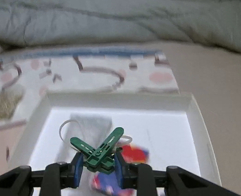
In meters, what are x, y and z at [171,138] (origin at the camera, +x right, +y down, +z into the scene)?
(0.099, 0.074, 0.312)

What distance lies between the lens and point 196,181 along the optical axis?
72 mm

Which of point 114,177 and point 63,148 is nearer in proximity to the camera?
point 114,177

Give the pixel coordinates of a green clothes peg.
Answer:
(99,150)

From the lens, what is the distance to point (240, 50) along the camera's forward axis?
26.15 inches

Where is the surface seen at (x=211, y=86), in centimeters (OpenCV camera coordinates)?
(27.9, -3.9, 47.2)

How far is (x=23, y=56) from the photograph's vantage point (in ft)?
1.697

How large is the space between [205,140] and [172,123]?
0.089 m

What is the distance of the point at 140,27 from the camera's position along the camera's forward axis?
651 mm

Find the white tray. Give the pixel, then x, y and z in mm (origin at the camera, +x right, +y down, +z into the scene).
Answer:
(119, 98), at (-2, 1, 348)

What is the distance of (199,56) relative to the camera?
0.618 metres

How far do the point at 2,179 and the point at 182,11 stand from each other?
78.6 centimetres

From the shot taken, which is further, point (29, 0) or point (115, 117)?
point (29, 0)

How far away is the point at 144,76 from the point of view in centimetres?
46.8

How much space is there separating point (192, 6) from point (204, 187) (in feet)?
2.693

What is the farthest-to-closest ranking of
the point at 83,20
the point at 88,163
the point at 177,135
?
the point at 83,20 > the point at 177,135 > the point at 88,163

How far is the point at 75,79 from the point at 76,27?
302mm

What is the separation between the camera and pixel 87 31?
0.635 meters

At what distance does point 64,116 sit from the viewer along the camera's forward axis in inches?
13.88
